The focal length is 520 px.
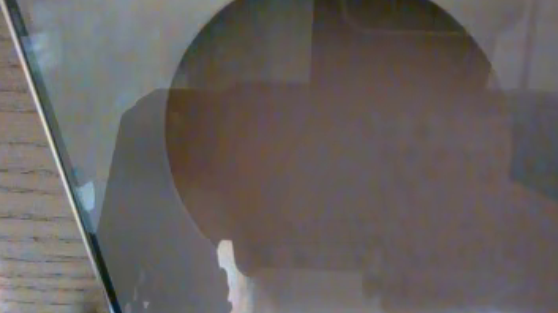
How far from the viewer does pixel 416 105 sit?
66mm

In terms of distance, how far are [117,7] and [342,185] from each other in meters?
0.036

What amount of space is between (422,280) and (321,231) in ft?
0.057

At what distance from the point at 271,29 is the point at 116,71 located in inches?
0.84

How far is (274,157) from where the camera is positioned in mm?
73

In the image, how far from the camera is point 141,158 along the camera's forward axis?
76 millimetres

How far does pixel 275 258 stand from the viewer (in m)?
0.078

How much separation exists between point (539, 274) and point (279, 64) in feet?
0.162

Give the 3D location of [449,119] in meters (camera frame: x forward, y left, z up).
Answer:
(0.066, -0.023, 0.005)

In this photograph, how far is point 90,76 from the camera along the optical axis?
7.3cm

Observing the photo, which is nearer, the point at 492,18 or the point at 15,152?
the point at 492,18

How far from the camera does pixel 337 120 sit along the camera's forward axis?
0.069 m

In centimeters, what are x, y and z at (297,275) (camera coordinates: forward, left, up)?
(7.9, -0.3, -1.8)

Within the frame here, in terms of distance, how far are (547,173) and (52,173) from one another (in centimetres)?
7.4

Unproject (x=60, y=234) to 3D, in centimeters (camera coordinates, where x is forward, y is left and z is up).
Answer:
(9.0, 3.5, -1.3)

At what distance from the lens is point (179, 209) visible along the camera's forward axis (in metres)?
0.078

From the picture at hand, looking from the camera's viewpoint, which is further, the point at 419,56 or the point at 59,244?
the point at 59,244

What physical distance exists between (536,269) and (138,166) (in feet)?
0.198

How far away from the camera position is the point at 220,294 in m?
0.082

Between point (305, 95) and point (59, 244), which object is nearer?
point (305, 95)

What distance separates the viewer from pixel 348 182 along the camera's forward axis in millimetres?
72
